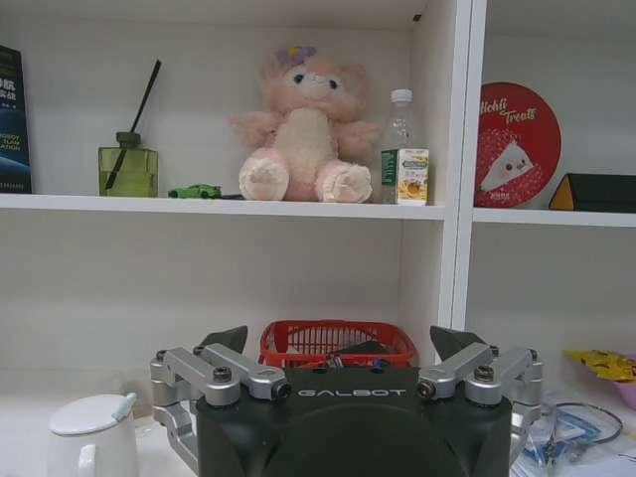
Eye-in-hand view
what is distance of the white cup at [88, 434] to the camera
Give it in m. Digits only.
0.417
depth of the red basket at [337, 341]
Give it in m. Digits only.
0.765
distance camera the spot at pixel [24, 462]
Give it in m. Digits only.
0.507
How far away from the viewer does the spot at pixel [18, 285] sit? Give it in m. Digits only.
0.756
How far does the spot at pixel [274, 20] lie from the point of view of this shot? Give it in m. Digits only.
0.687
